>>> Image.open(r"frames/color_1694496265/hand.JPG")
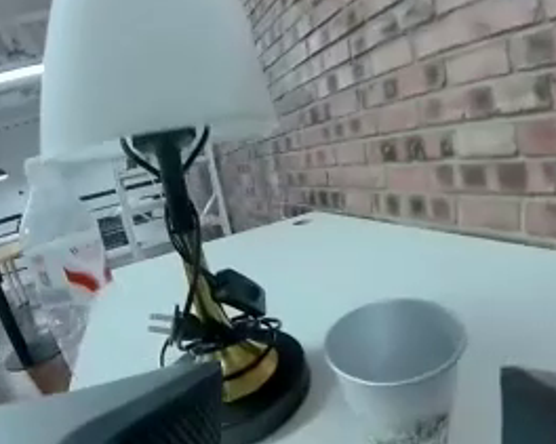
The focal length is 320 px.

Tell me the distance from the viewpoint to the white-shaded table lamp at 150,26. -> 0.151 m
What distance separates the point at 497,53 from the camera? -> 0.346 m
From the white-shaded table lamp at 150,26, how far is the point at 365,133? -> 0.592 m
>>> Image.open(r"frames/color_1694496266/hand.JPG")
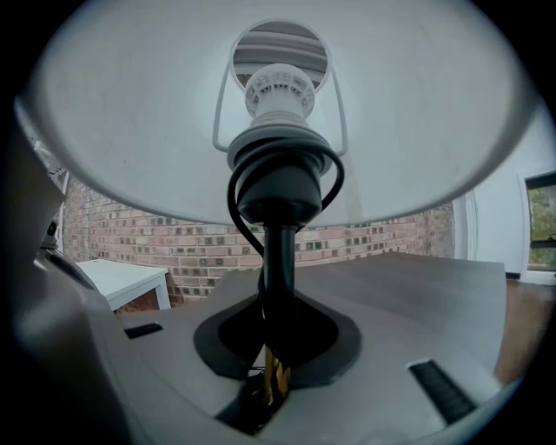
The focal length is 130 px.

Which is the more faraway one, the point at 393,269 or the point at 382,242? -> the point at 382,242
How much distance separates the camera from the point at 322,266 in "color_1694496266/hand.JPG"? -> 0.710 m
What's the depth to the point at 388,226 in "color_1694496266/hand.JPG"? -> 0.858 m
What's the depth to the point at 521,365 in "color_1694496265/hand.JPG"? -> 0.189 m
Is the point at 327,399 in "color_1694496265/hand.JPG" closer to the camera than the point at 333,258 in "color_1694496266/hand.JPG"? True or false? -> true
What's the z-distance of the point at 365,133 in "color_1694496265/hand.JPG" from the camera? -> 0.674 m
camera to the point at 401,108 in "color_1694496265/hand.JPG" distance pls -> 0.555 m
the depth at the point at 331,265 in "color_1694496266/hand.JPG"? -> 0.712 m
